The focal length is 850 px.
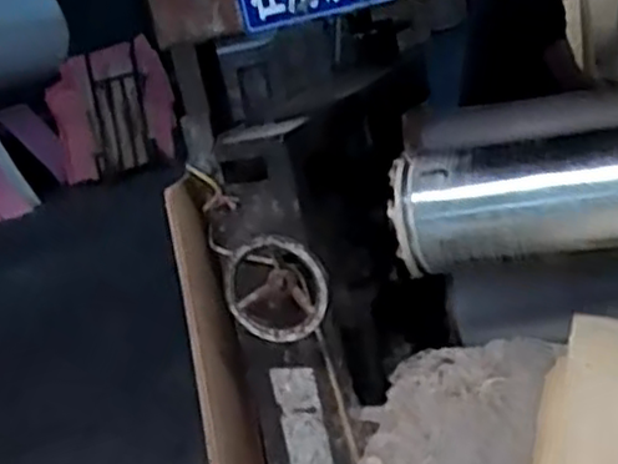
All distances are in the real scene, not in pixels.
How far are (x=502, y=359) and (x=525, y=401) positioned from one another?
0.444 ft

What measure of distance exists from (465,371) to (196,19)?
66.2cm

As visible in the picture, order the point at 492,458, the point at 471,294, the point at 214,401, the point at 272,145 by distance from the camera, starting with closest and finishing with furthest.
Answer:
the point at 492,458 < the point at 272,145 < the point at 214,401 < the point at 471,294

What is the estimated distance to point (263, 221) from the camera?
4.096ft

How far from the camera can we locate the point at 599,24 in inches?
101.43

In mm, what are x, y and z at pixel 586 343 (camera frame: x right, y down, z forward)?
(379, 152, 1167)

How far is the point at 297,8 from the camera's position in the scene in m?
1.137

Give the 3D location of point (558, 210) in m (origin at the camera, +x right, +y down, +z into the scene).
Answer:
(0.381, -0.033, 1.297)

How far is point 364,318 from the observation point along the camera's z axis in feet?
4.796

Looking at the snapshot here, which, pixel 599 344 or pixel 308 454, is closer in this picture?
pixel 599 344

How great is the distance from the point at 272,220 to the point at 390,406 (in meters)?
0.335

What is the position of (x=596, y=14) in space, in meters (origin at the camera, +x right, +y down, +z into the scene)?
(0.879, -0.666, 2.589)

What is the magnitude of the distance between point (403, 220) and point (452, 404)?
30.1cm

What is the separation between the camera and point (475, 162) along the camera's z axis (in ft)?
4.418

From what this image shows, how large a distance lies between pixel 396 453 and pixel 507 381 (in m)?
0.213

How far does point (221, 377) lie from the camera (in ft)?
4.467

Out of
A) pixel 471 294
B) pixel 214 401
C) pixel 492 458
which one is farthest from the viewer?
pixel 471 294

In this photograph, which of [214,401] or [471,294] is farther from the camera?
[471,294]

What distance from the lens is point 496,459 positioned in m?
1.095

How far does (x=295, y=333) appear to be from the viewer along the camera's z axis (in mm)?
1250

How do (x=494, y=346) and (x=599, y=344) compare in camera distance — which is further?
(x=494, y=346)

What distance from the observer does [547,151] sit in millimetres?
1316

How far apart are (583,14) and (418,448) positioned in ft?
6.310
